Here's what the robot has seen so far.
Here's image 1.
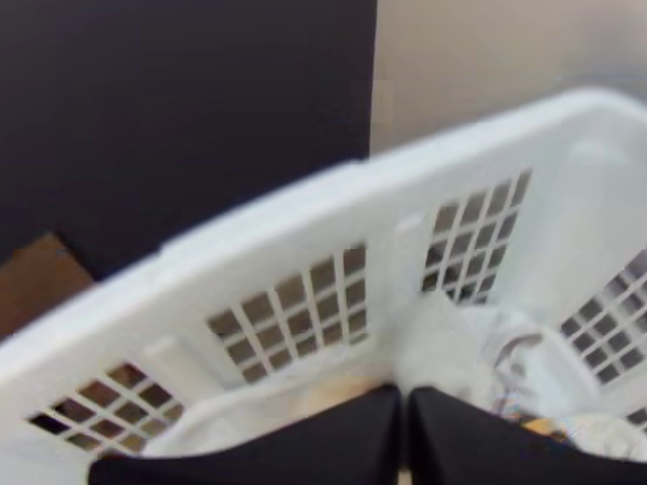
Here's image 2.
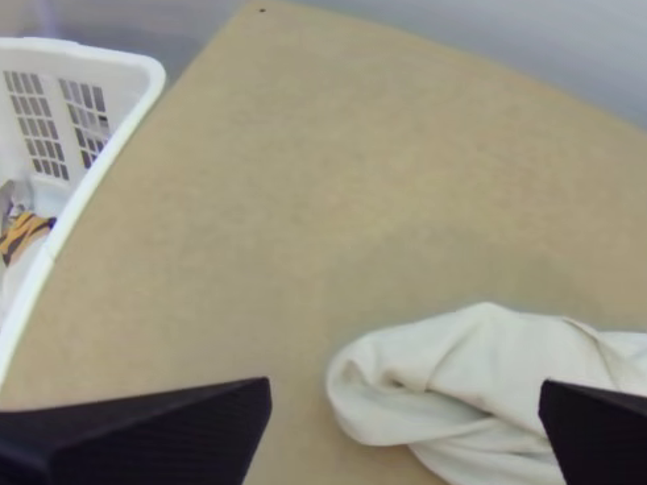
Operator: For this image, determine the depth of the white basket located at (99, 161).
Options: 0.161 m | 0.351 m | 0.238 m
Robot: 0.351 m
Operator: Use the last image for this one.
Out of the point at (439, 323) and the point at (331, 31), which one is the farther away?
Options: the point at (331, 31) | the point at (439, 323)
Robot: the point at (331, 31)
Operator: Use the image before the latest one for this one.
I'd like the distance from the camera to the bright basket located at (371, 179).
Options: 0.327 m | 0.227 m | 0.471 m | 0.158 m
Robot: 0.227 m
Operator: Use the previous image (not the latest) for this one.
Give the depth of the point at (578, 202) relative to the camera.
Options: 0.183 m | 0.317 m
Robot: 0.317 m
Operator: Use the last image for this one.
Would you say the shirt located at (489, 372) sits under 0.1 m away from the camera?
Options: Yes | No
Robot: No
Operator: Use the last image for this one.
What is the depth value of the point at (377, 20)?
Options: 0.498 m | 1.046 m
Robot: 0.498 m
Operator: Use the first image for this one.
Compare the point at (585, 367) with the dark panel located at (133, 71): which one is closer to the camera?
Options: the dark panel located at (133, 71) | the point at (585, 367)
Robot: the point at (585, 367)
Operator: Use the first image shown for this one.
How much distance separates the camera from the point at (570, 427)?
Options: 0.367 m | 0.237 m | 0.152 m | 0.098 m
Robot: 0.367 m
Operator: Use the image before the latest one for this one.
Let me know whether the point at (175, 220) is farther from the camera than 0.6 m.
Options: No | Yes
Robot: Yes
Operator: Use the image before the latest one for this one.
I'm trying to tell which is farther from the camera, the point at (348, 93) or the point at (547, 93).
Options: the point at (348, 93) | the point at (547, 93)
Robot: the point at (348, 93)
